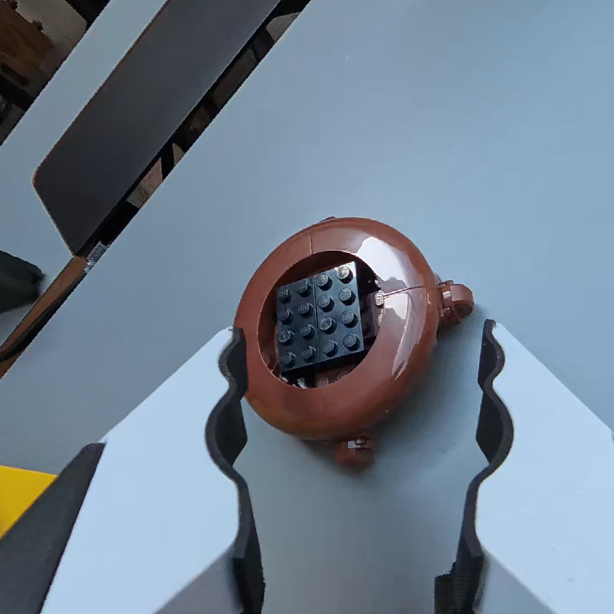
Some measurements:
> i need the depth for pixel x=599, y=219
(in inches) Number only.
6
> Is pixel x=320, y=423 nearer the camera than pixel x=542, y=372 is? Reply YES or NO.
NO.
> Pick the nearer of pixel x=402, y=185 and pixel x=375, y=382.
pixel x=375, y=382
> Not the pixel distance, the real one: how far is pixel x=320, y=423 from pixel x=599, y=219? (in inches) Number only.
4
> How far is pixel x=401, y=375 from me, looking through this camera? (in inches) Number only.
6
> Work out how far pixel x=497, y=95 is from the camera's viewpoint. (in inches) Number only.
8
> how far between pixel x=401, y=375 and pixel x=497, y=95
(in inches) Number only.
5
